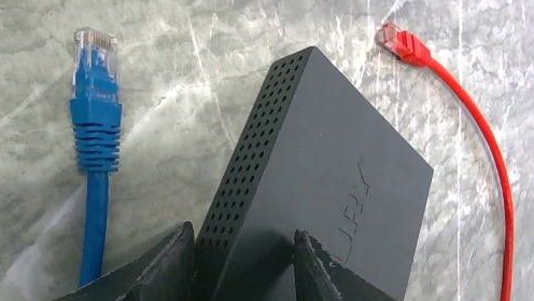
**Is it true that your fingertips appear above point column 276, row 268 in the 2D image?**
yes

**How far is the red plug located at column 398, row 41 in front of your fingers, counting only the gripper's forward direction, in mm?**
138 millimetres

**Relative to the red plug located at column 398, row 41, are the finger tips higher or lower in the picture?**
lower

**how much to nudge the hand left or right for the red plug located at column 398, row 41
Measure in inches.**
3.3 inches to the right

